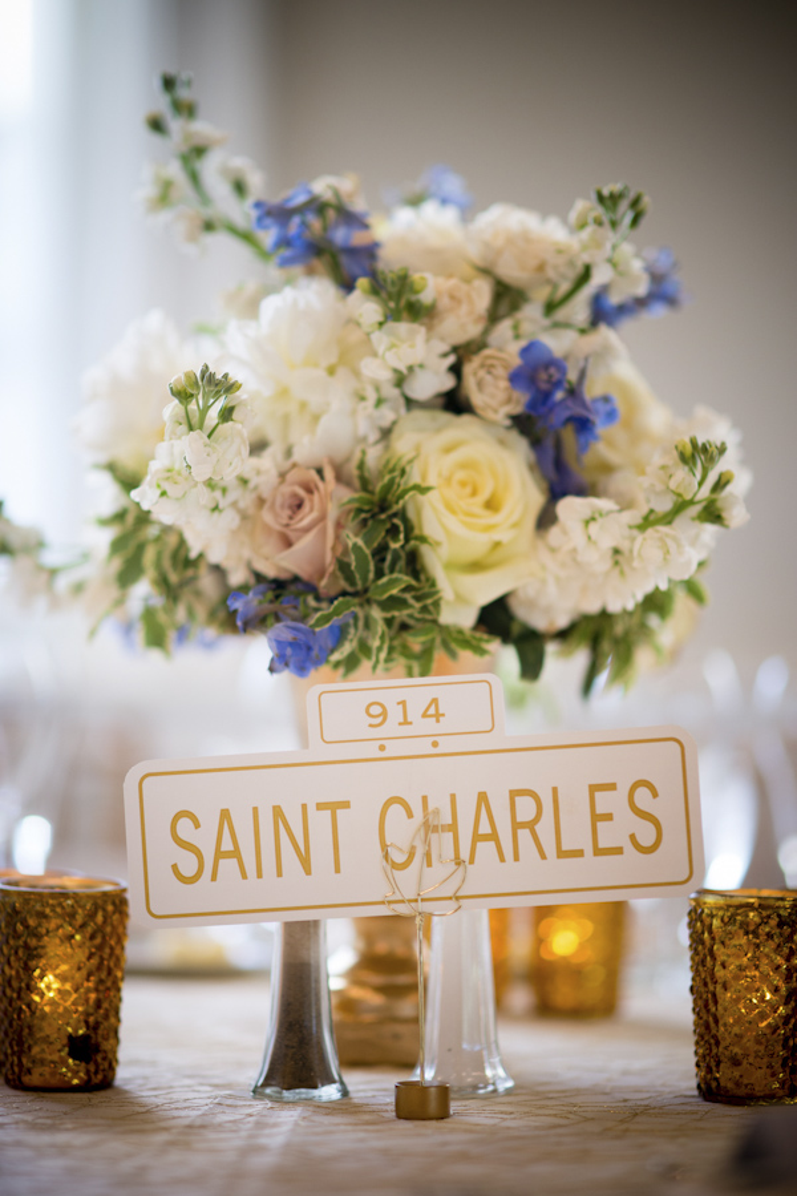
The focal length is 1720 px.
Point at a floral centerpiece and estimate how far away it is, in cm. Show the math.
Position in the image: (404, 432)
Edges: (90, 374), (739, 496)
Size in the image = sqrt((739 - 90)^2 + (496 - 374)^2) = 660 px
Real size ≈ 34.5 cm
Distance from the camera = focal length * real size / size in the image = 1720 * 34.5 / 660 = 89.9 cm
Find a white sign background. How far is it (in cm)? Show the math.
Position in the image: (384, 800)
Edges: (129, 832), (695, 796)
Size in the image = sqrt((695 - 129)^2 + (832 - 796)^2) = 567 px
Real size ≈ 27.2 cm
Distance from the camera = focal length * real size / size in the image = 1720 * 27.2 / 567 = 82.5 cm
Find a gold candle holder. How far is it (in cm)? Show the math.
Position in the image: (578, 958)
Edges: (567, 1015), (589, 902)
Size in the image = sqrt((589 - 567)^2 + (1015 - 902)^2) = 115 px
Real size ≈ 7.4 cm
Distance from the camera = focal length * real size / size in the image = 1720 * 7.4 / 115 = 110.7 cm
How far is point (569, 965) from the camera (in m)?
1.11
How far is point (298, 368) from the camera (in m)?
0.89
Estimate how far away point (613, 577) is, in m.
0.88
